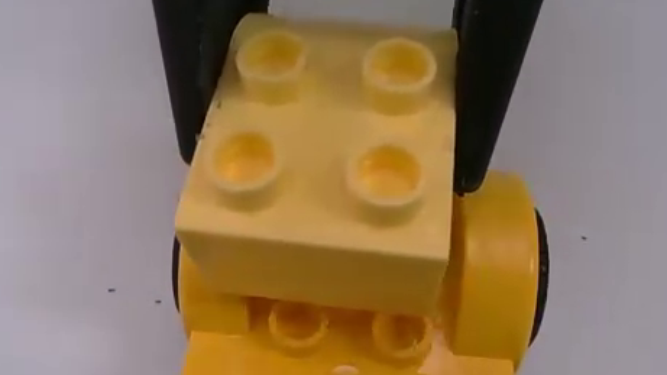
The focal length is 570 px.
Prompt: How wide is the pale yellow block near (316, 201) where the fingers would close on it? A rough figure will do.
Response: 3 centimeters

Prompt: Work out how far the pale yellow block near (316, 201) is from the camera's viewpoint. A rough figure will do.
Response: 7 centimeters

